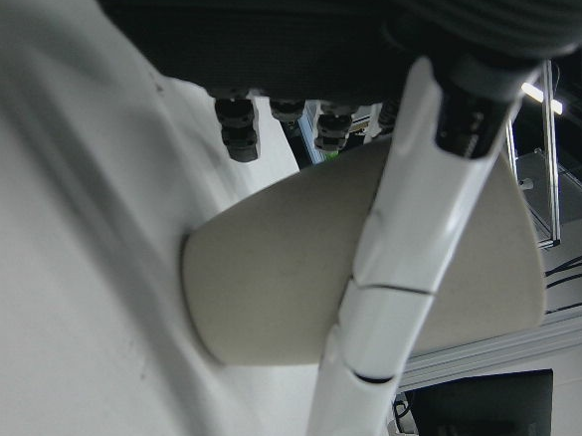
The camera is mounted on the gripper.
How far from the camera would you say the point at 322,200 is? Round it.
12 centimeters
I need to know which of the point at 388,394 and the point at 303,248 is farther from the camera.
the point at 303,248
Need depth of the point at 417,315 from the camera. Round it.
9 centimeters
